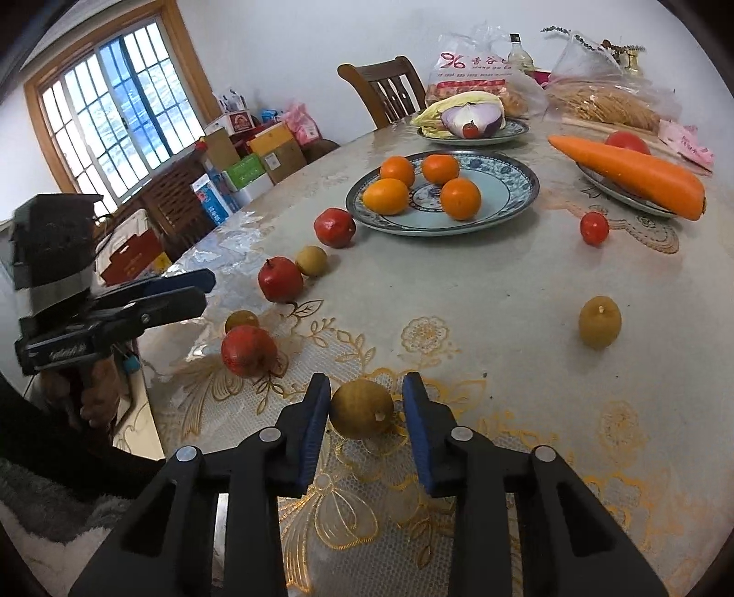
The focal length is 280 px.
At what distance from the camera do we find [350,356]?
0.155 meters

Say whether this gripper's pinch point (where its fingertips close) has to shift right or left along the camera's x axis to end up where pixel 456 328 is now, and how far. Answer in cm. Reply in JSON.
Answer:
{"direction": "right", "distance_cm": 4.7}

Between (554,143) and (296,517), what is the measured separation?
1.240ft

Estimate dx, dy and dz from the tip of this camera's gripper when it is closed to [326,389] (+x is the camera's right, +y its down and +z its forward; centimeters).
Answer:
(-1.8, -0.4, -1.8)

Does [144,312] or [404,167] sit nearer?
[144,312]

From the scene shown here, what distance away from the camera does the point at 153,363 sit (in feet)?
0.681

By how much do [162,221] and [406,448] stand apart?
202.0cm

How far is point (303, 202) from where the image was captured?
1.088 ft

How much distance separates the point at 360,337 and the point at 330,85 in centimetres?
170.4

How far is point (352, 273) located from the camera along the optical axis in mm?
204

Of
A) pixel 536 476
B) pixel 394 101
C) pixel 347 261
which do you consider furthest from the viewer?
pixel 394 101

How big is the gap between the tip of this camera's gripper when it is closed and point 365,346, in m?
0.031

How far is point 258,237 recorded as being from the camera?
0.994 ft

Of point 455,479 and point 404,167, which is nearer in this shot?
point 455,479

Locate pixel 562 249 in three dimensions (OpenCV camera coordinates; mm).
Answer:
(136, -41, 161)

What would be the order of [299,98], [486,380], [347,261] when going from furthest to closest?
[299,98], [347,261], [486,380]

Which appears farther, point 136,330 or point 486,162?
point 486,162

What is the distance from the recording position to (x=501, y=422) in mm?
106

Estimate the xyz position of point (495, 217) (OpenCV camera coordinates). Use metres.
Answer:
(0.096, -0.069, 0.190)

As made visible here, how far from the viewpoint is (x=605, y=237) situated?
142 millimetres

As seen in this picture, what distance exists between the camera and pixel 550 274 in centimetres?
15.0

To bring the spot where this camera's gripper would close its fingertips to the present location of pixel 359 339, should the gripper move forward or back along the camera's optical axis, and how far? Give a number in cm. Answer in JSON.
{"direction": "forward", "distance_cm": 3.2}

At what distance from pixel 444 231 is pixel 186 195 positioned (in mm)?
2008

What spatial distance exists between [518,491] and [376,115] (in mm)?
906

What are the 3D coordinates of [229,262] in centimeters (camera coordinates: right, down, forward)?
(-15.4, -5.1, 28.4)

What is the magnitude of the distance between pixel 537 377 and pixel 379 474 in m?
0.085

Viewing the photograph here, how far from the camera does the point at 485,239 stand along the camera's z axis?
189mm
